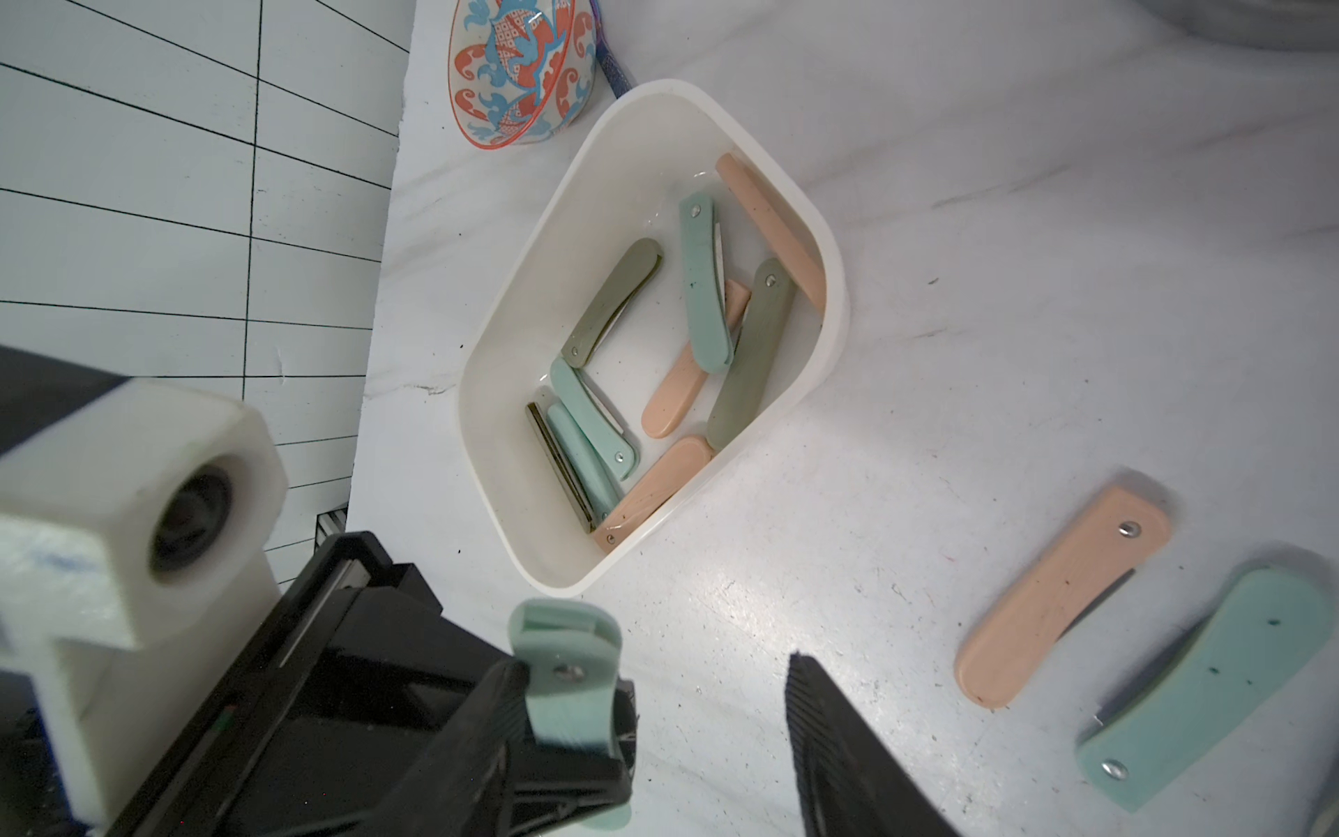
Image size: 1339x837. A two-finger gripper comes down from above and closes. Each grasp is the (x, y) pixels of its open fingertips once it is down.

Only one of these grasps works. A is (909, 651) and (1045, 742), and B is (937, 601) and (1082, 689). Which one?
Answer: B

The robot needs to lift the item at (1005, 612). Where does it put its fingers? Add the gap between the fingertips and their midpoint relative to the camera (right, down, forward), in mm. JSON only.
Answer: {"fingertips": [[988, 559], [1112, 649]], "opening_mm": 46, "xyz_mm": [159, 69, 188]}

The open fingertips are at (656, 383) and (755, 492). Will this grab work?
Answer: Yes

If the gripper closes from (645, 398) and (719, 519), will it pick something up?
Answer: Yes

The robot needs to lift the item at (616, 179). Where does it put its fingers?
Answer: [[658, 373], [743, 503]]

